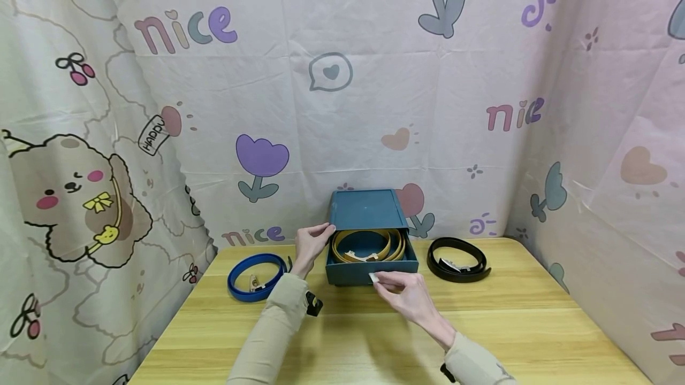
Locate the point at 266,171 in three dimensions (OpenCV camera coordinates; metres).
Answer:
(-0.236, -0.064, 0.706)

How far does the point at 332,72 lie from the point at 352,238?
0.45 metres

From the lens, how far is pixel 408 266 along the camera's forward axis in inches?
19.39

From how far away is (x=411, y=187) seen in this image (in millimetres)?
757

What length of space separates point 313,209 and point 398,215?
289mm

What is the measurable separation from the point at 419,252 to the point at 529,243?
0.38m

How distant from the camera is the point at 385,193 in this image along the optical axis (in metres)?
0.72

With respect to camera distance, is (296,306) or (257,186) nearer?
(296,306)

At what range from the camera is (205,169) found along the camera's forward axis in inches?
27.11

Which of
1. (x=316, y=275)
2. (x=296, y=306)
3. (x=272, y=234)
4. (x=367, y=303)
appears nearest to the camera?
(x=296, y=306)

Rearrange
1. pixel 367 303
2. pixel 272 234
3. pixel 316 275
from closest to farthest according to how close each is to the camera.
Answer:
1. pixel 367 303
2. pixel 316 275
3. pixel 272 234

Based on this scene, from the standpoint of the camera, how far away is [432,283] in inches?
27.10

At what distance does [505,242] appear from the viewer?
821 millimetres

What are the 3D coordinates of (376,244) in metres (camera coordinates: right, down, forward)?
(0.070, 0.149, 0.627)

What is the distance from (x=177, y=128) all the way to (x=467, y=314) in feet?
2.85

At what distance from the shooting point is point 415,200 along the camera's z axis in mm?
775

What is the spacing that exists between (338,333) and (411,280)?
27.2cm

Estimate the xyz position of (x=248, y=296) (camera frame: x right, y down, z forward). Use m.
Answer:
(-0.267, 0.309, 0.655)

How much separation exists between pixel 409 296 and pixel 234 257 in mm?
590

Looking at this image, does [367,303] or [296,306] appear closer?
[296,306]

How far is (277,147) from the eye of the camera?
67.3cm

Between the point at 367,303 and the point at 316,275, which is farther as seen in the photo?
the point at 316,275

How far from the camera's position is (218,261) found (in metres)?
0.78
